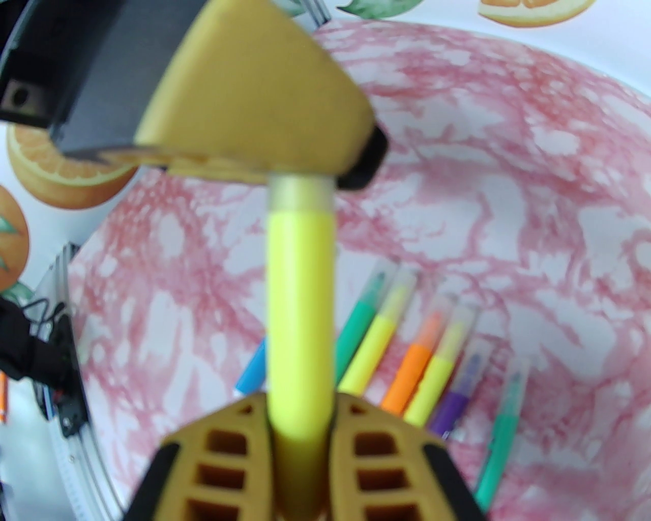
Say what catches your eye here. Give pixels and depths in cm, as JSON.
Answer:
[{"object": "yellow pen", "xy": [300, 305], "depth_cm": 7.2}, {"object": "pink marble table", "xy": [534, 229], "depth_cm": 20.2}]

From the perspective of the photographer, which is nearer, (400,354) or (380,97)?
(400,354)

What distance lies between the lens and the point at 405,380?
182mm

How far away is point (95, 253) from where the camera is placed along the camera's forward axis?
0.470 meters

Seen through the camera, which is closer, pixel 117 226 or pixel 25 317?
pixel 25 317

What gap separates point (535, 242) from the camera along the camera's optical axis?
197mm

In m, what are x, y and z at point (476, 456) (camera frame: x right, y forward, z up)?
(0.100, 0.147, -0.122)

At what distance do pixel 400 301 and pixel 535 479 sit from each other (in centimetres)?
15.6

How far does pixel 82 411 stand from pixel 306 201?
402 mm

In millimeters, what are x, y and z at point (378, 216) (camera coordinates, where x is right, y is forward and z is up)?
(59, 270, 24)

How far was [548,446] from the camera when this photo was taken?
4.99 inches

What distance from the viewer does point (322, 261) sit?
72 millimetres

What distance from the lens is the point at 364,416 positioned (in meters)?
0.073

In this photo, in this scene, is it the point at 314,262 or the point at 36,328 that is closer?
the point at 314,262

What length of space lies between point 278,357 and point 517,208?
227mm

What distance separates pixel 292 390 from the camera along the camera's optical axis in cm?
6.8

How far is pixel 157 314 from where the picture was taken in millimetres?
326

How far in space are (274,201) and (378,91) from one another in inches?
13.81
